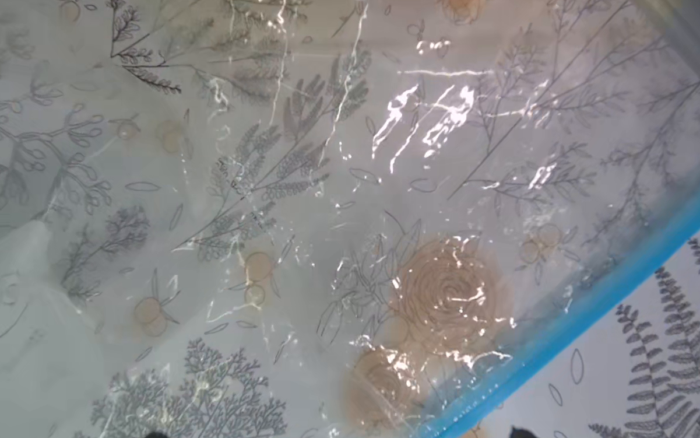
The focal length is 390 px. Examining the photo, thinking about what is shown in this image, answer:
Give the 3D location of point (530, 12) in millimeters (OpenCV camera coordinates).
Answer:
(76, -81, 172)

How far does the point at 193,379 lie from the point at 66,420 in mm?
53

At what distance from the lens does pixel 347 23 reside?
0.553 ft

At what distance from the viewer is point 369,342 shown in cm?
15.7

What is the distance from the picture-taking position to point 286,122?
16.4 cm

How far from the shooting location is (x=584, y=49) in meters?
0.172

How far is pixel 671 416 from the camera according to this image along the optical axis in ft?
0.522

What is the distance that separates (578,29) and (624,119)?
0.040 m

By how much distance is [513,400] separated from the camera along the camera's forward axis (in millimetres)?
157

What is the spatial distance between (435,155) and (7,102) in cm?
18.1

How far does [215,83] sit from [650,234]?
18.8cm

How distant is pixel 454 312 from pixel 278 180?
0.087 metres

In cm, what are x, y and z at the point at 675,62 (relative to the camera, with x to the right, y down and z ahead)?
(13.6, -6.1, 17.3)

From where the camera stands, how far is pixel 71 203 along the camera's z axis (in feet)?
0.514

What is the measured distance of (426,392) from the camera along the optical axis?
156mm

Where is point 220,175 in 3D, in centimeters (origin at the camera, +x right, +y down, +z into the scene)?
(-5.4, -1.7, 16.1)

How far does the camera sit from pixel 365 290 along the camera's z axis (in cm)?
15.9
